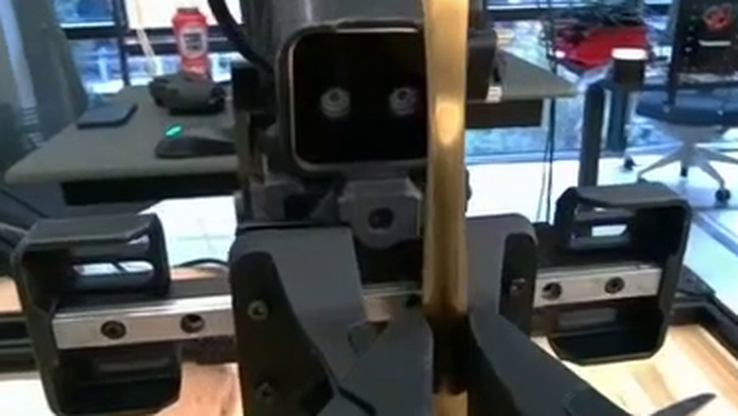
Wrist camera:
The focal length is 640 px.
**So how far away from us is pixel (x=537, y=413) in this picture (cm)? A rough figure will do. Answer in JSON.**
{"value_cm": 7}

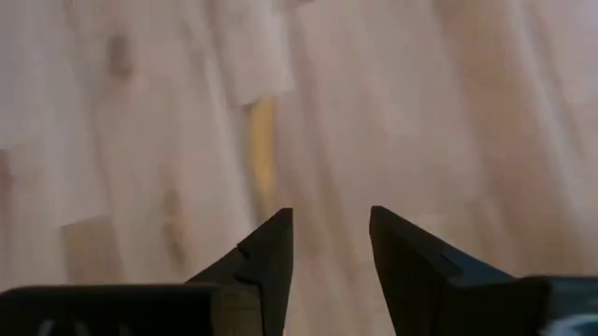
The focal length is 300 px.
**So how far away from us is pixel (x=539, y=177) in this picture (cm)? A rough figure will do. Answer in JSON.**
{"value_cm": 16}

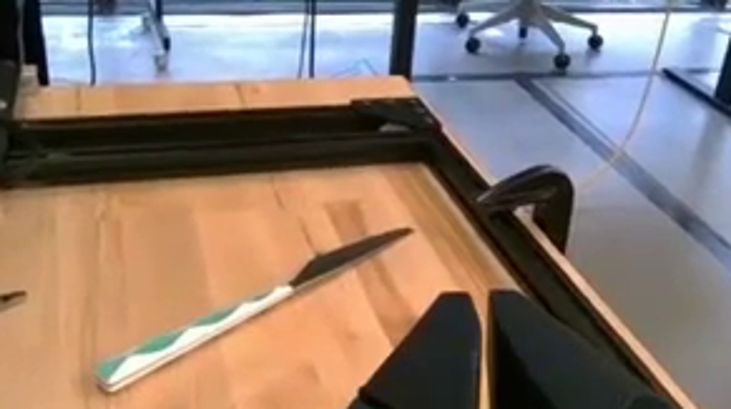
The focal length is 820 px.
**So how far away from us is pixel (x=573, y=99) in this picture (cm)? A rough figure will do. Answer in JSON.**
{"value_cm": 324}

